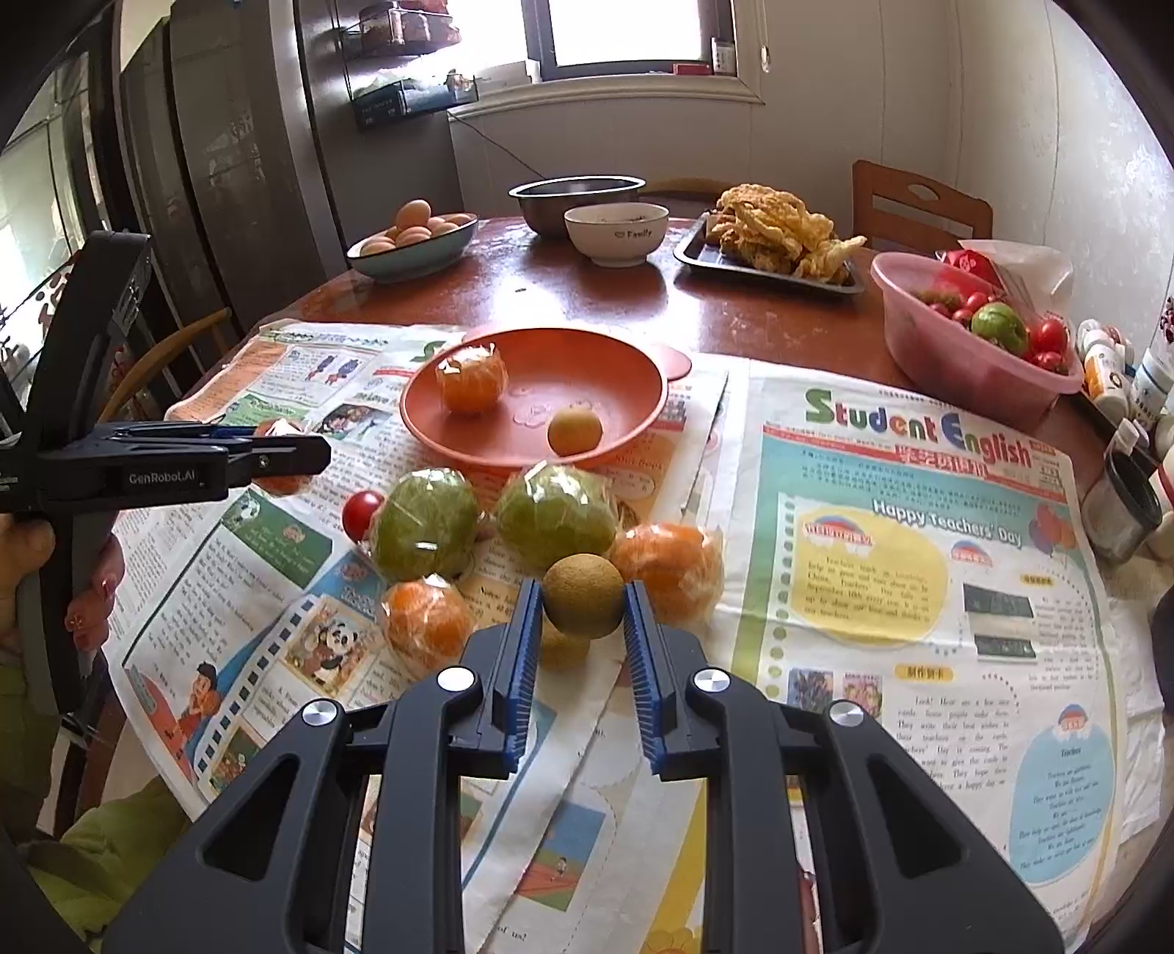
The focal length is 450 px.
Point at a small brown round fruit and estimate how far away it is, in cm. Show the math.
Pixel: (584, 595)
Endpoints: (582, 554), (582, 641)
Size in pixels = 641 − 554 = 87 px
True size ≈ 2.4 cm
Depth = focal length × true size ÷ size in pixels = 450 × 2.4 ÷ 87 = 12.4 cm
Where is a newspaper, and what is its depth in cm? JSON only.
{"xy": [918, 588], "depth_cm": 16.3}
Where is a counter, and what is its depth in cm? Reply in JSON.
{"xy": [588, 294], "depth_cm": 39.9}
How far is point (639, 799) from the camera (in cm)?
12.4
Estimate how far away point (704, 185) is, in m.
1.020
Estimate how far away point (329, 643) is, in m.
0.171
